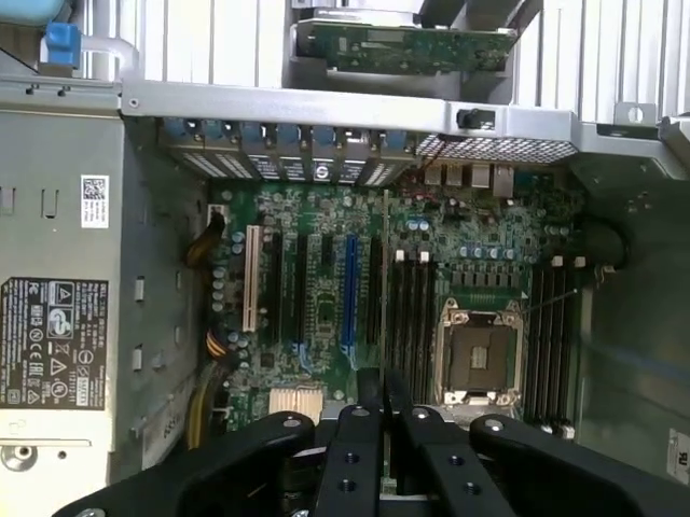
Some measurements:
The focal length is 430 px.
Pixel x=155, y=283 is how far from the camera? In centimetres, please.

25.7

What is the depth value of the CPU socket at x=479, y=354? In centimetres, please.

37.3

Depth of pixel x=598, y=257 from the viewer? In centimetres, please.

35.6

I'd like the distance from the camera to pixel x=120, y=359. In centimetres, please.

21.3

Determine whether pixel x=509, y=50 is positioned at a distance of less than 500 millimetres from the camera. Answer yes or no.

Yes.

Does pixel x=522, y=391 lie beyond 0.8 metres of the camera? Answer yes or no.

No.

